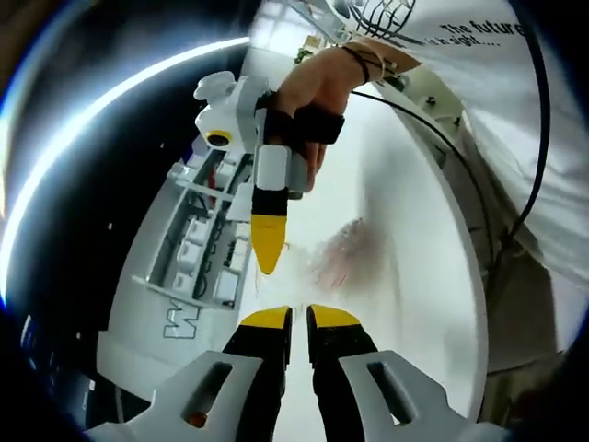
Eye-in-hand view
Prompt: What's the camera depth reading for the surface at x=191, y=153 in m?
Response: roughly 3.62 meters

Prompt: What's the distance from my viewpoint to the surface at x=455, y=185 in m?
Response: roughly 0.23 meters

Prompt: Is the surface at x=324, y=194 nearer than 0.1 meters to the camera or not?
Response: no

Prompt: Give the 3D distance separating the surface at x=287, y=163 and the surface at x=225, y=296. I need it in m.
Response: roughly 2.56 meters

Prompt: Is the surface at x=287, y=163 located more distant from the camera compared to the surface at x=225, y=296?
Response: no

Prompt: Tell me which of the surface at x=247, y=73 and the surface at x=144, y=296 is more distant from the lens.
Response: the surface at x=247, y=73

